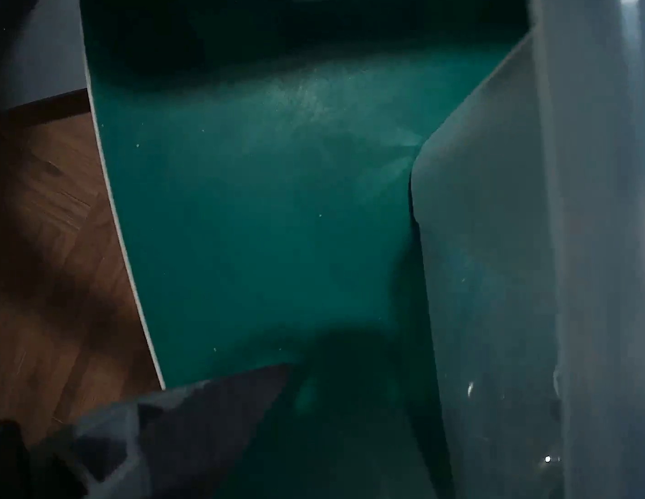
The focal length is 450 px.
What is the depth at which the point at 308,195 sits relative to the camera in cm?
18.4

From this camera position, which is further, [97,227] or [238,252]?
[97,227]

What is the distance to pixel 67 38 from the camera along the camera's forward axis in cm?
80.8

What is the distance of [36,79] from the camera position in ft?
2.70

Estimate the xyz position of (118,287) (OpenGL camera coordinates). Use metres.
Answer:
(-0.419, -0.078, -0.950)

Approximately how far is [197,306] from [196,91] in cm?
8.4

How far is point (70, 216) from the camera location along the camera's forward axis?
93.0 cm

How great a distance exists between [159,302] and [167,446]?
0.11 metres

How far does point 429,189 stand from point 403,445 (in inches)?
4.96

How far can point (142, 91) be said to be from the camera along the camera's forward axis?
0.18 metres

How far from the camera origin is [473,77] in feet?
0.59

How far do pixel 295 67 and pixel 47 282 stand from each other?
961 mm

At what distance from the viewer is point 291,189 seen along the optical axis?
0.18m

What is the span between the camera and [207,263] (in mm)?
184

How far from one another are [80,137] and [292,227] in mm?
886

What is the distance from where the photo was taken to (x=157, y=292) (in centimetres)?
18.4

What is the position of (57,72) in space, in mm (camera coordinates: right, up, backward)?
(-497, 323, -822)

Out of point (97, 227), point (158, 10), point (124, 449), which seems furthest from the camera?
point (97, 227)

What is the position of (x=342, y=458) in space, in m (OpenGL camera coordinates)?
(0.007, -0.095, -0.197)

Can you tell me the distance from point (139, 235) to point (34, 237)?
91.6 cm

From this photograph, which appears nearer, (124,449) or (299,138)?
(124,449)

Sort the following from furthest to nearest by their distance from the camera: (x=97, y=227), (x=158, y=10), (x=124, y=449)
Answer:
(x=97, y=227) > (x=158, y=10) > (x=124, y=449)

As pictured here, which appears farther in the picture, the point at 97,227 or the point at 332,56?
the point at 97,227
